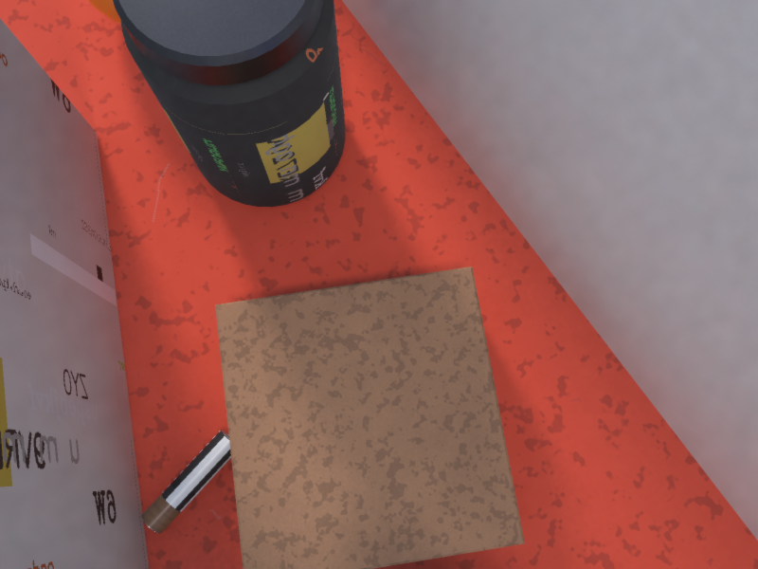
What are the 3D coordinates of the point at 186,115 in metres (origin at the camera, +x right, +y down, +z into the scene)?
(-0.063, -0.055, 0.244)

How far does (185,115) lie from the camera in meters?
0.244

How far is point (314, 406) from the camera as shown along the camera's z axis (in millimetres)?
270

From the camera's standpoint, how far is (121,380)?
30.2 cm

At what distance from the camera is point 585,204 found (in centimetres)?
25.4

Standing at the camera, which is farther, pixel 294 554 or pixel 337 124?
pixel 337 124

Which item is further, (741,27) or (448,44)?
(448,44)

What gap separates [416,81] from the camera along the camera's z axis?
0.327 meters

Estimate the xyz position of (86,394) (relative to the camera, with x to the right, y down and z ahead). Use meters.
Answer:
(-0.102, 0.038, 0.261)

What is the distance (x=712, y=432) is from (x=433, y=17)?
18.2 centimetres

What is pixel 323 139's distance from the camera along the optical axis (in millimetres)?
287

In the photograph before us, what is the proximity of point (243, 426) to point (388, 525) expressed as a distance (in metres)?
0.062

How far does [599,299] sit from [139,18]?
0.191 metres

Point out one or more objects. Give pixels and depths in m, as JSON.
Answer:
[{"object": "battery", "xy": [189, 484], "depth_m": 0.289}]

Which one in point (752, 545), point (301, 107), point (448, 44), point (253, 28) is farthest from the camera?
point (752, 545)

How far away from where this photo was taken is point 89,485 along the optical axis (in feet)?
0.812

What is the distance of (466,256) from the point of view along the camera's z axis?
1.056 feet

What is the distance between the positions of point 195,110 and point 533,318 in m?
0.162
